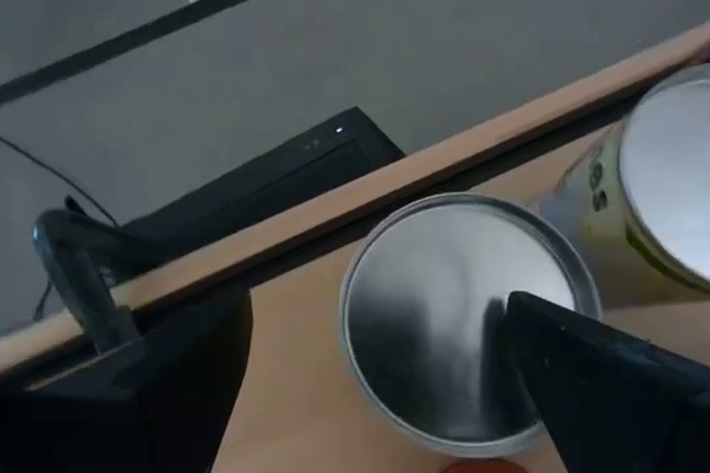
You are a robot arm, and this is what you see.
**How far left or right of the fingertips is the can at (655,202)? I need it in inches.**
2.9 in to the right.

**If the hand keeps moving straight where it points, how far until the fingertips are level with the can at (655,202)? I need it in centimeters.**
1.5 cm.

